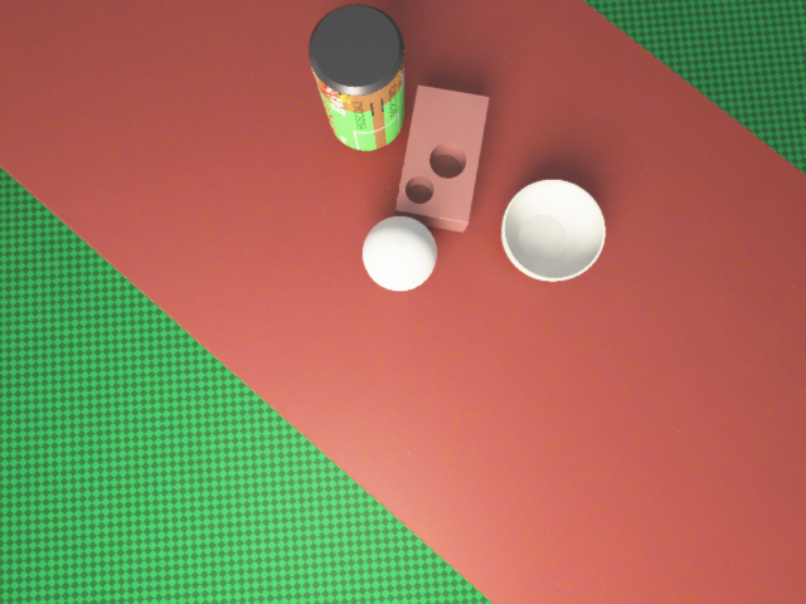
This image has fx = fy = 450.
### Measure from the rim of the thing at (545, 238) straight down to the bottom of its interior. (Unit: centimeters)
3.3

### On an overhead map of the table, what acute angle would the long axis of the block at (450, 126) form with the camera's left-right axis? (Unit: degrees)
80

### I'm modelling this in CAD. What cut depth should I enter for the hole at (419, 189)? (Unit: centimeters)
2.2

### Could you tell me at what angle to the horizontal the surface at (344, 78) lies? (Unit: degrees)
1

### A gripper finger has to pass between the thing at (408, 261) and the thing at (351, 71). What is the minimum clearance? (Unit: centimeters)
7.9

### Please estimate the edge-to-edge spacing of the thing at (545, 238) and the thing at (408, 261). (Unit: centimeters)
6.1

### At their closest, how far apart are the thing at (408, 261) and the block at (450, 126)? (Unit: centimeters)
0.5

